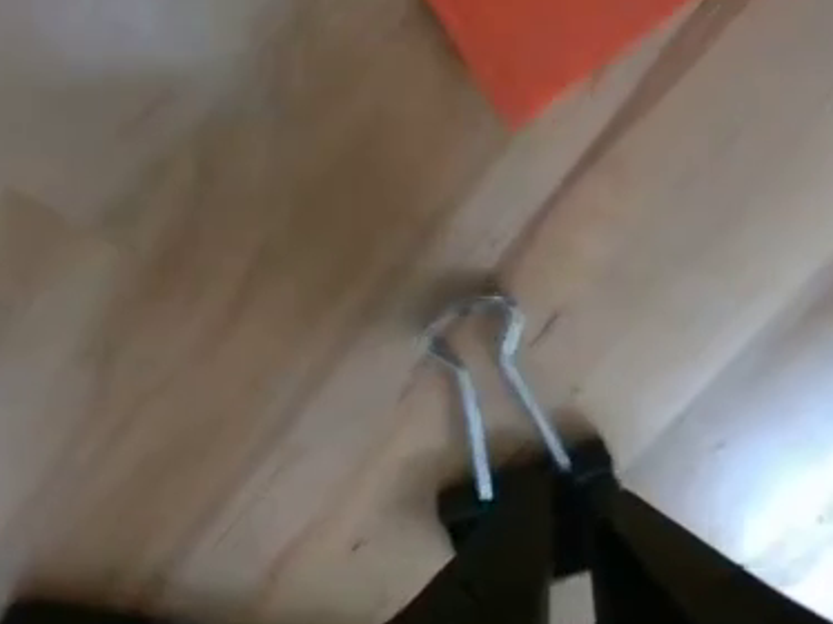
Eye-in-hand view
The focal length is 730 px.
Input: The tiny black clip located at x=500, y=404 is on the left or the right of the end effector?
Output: left
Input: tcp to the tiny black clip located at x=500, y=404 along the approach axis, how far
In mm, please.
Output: 12
